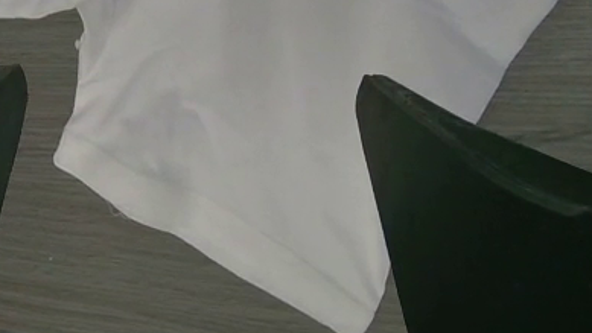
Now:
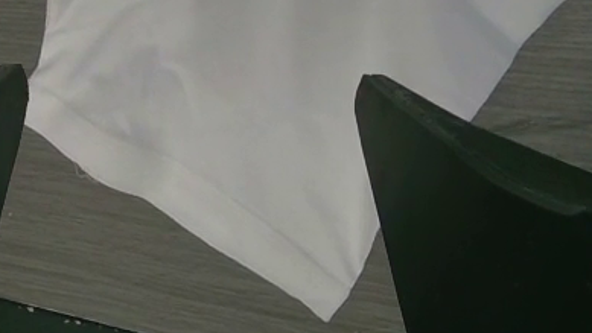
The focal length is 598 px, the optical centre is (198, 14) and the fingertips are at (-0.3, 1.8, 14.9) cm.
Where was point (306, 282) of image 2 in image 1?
[332, 307]
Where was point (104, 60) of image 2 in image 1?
[132, 104]
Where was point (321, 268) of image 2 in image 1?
[345, 292]
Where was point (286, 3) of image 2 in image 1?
[293, 42]
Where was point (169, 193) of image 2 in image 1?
[198, 228]
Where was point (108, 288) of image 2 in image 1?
[145, 326]
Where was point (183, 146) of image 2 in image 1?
[208, 181]
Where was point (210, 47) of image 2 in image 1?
[227, 87]
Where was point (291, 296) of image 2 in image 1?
[319, 323]
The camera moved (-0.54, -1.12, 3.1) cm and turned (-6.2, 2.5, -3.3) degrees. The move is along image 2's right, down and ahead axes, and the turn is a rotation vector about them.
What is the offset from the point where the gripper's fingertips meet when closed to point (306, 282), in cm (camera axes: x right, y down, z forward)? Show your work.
In image 1: (332, 307)
Lens distortion: small
Corrected for the turn = (332, 307) rotated by (6.2, -2.5, 3.3) degrees = (285, 235)
Parallax in y = 235 - 282 = -47 px
Pixels from centre = 235 - 14 = 221 px
Depth = (focal length * move down - pixels from centre * move ahead) / parallax = (598 * (-1.12) - 221 * 3.1) / (-47) = (-669.76 - 685.1) / (-47) = -1354.86 / (-47) = 28.8 cm
Right of the camera: about 5.3 cm
Down from the camera: about 13.1 cm
From the fingertips = (right, down, depth) - fingertips = (5.3, 13.1, 28.8) - (-0.3, 1.8, 14.9) = (5.6, 11.3, 13.9) cm
Between the fingers? no
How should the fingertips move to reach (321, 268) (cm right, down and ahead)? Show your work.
In image 1: (345, 292)
Lens distortion: small
Corrected for the turn = (345, 292) rotated by (6.2, -2.5, 3.3) degrees = (298, 221)
Parallax in y = 221 - 268 = -47 px
Pixels from centre = 221 - 14 = 207 px
Depth = (focal length * move down - pixels from centre * move ahead) / parallax = (598 * (-1.12) - 207 * 3.1) / (-47) = (-669.76 - 641.7) / (-47) = -1311.46 / (-47) = 27.9 cm
Right of the camera: about 5.8 cm
Down from the camera: about 12.0 cm
From the fingertips = (right, down, depth) - fingertips = (5.8, 12.0, 27.9) - (-0.3, 1.8, 14.9) = (6.1, 10.2, 13.0) cm
Between the fingers? no
